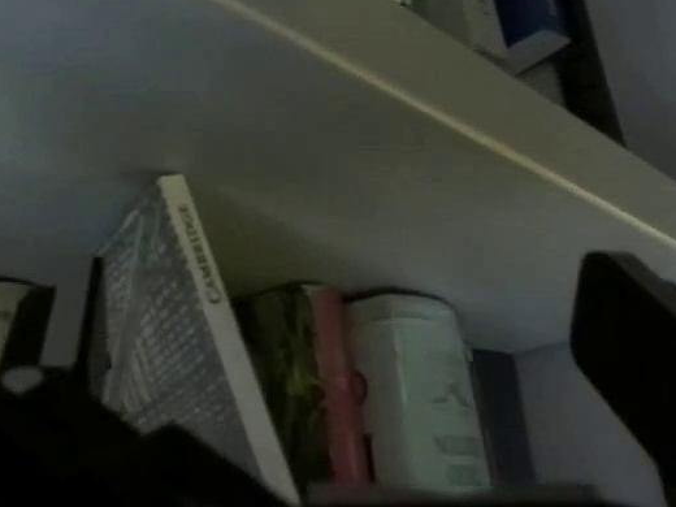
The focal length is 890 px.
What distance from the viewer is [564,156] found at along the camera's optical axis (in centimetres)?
22.4

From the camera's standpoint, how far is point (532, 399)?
36.0 centimetres

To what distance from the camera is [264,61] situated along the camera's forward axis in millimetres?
156

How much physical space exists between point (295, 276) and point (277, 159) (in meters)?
0.07

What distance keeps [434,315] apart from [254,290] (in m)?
0.06

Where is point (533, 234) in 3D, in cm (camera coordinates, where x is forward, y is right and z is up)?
(24.9, 5.0, 0.6)

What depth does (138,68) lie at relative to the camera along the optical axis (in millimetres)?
152

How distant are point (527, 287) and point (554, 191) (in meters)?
0.07

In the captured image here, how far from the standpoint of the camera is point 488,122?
0.652ft

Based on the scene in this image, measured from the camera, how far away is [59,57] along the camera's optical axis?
0.15 m

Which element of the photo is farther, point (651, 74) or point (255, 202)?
point (651, 74)

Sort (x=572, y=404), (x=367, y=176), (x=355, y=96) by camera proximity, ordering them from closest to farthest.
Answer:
(x=355, y=96) < (x=367, y=176) < (x=572, y=404)

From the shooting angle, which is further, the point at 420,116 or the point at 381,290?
the point at 381,290

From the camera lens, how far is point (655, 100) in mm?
358

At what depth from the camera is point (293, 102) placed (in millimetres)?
170

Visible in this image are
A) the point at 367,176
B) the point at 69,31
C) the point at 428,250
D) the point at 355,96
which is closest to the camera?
the point at 69,31

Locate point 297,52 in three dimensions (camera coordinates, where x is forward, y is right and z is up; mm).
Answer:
(155, -7, 35)

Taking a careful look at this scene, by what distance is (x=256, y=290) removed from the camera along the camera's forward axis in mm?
270

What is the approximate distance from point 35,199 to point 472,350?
0.20 m

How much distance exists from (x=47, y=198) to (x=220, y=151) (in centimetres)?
4.5

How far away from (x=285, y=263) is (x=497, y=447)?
0.13m

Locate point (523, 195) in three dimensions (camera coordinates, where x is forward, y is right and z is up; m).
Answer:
(0.224, 0.043, 0.014)

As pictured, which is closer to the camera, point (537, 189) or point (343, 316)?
point (537, 189)
